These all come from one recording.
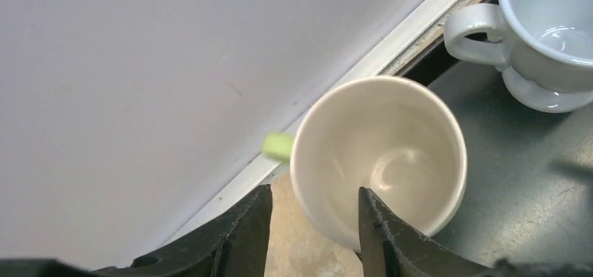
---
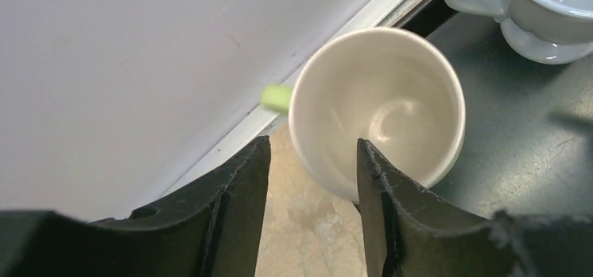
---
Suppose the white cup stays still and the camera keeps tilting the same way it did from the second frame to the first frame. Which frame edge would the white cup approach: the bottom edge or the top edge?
The bottom edge.
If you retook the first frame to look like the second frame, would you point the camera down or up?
Down.
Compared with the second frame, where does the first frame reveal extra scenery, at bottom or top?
Top.
